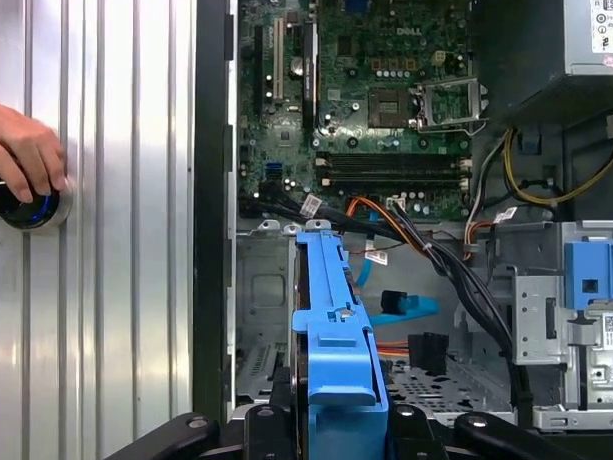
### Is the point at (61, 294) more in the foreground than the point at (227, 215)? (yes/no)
No

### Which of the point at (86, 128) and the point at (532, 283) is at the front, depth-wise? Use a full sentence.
Of the point at (532, 283) and the point at (86, 128), the one nearer the lens is the point at (532, 283).

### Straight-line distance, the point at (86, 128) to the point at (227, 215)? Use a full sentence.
Between the point at (86, 128) and the point at (227, 215), the distance is 10.9 inches.

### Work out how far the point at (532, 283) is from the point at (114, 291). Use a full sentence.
The point at (114, 291) lies at a distance from the point at (532, 283) of about 15.6 inches.

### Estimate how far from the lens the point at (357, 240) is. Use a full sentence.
The distance from the camera to the point at (357, 240) is 14.7 inches.

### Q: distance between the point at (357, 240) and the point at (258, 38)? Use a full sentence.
The 3D distance between the point at (357, 240) and the point at (258, 38) comes to 9.3 inches.

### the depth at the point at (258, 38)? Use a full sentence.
Seen from the camera, the point at (258, 38) lies at a depth of 16.4 inches.

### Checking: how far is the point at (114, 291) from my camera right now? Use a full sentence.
The picture puts the point at (114, 291) at a depth of 16.8 inches.

